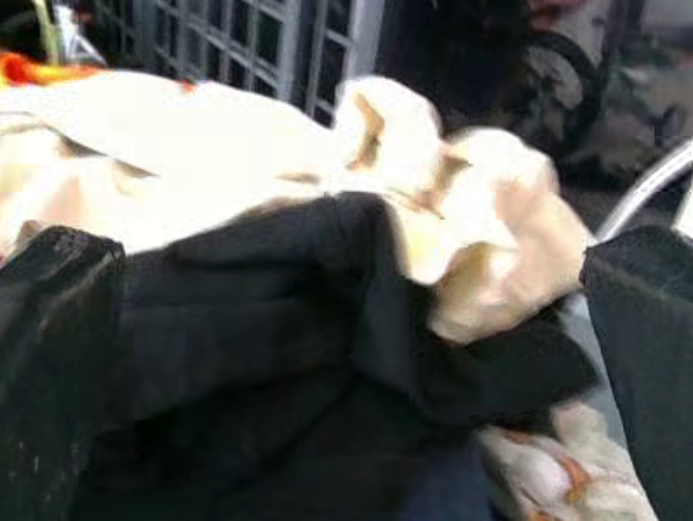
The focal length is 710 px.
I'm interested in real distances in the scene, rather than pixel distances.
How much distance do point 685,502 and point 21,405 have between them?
72 mm

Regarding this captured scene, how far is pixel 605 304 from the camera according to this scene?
0.098 meters

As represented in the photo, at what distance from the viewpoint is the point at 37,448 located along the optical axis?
0.071 meters

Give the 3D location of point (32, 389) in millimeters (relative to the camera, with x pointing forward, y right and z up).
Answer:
(68, -31, -13)

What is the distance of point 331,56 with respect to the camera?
1145 mm

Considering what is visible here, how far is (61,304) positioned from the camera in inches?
2.96

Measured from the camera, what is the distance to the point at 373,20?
1.047 metres

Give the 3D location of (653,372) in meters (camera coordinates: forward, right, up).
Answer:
(0.087, 0.036, -0.013)

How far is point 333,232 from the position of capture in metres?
0.254

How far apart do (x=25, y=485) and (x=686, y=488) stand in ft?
0.230

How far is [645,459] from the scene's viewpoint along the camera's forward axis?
0.301ft

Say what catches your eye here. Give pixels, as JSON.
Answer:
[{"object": "black garment", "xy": [267, 377]}]

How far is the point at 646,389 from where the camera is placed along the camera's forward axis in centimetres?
8.9
